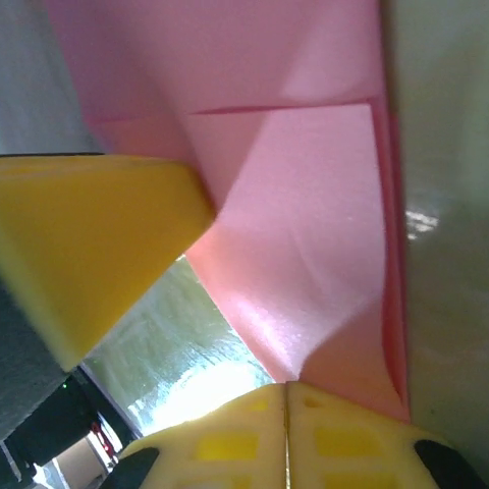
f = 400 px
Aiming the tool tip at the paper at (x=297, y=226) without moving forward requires 0.1 in to the right and 1.8 in up.
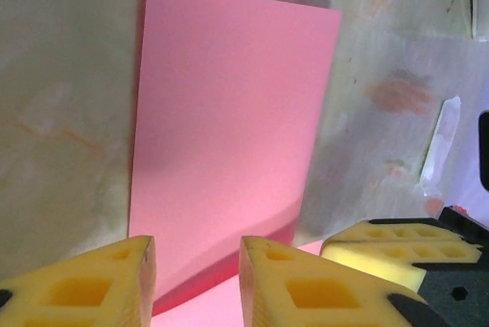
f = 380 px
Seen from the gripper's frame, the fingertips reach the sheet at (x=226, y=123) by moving 0.4 in to the right, 0.3 in up and 1.6 in forward.
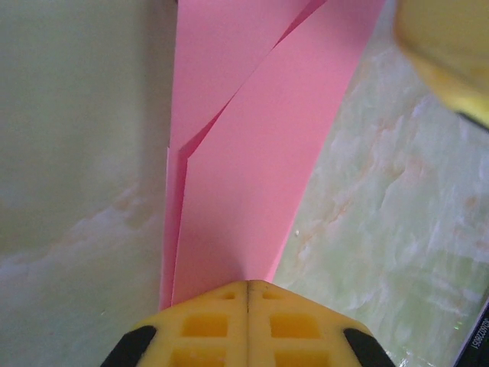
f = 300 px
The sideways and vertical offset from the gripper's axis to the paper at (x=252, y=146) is 0.0 in to the right and 1.6 in up.
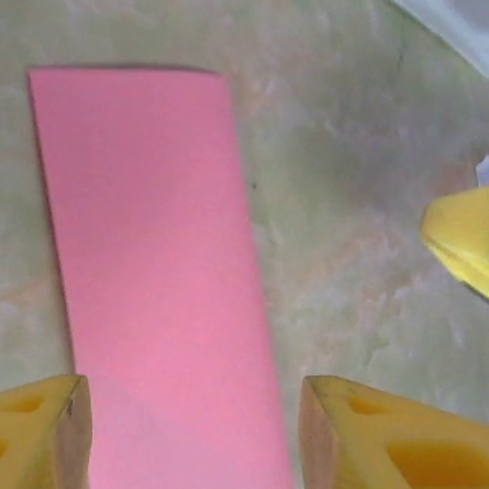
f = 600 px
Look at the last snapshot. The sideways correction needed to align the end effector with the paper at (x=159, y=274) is 0.6 in to the left.
